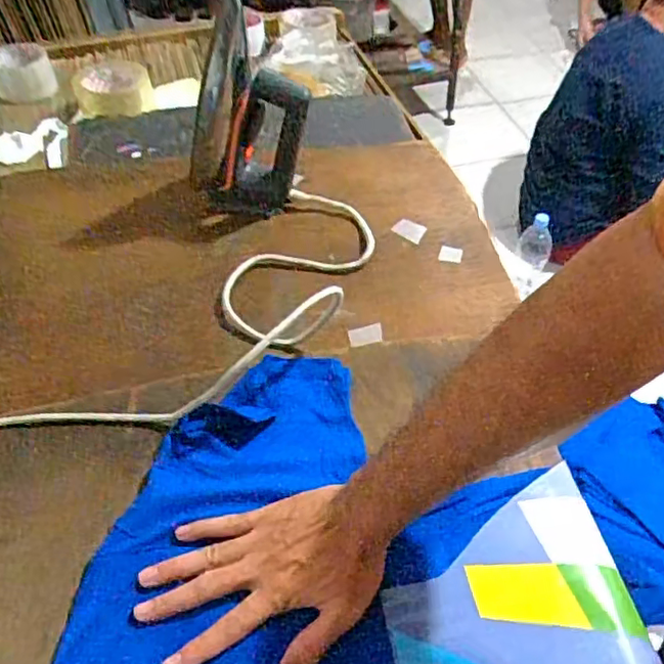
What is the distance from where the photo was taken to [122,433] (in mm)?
569

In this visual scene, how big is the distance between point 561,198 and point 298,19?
1.067 metres

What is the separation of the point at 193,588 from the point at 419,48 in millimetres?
2566

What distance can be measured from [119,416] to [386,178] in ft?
1.458

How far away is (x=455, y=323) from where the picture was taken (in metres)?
0.639

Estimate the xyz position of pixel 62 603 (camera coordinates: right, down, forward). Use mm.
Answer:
(-208, 211, 481)

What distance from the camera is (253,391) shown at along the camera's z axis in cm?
57.6

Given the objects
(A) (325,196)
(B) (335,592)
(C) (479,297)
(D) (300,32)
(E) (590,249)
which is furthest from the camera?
(D) (300,32)

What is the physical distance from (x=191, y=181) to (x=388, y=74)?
1.827 m

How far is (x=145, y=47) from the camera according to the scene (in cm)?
114.3

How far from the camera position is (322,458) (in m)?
0.535

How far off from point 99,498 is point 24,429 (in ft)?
0.325

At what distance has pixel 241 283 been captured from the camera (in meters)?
0.674

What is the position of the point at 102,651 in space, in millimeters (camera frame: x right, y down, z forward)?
(-161, 225, 430)

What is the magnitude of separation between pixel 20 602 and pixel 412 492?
0.318m

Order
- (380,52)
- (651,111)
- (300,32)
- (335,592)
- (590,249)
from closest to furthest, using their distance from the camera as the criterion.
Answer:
(590,249), (335,592), (300,32), (651,111), (380,52)

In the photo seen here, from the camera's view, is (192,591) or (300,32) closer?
(192,591)

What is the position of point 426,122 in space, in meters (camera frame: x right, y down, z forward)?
(0.365, -0.783, 2.477)

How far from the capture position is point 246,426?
1.785 feet

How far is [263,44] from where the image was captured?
1140 mm

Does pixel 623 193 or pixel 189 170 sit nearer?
pixel 189 170

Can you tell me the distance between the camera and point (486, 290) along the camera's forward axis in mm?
669
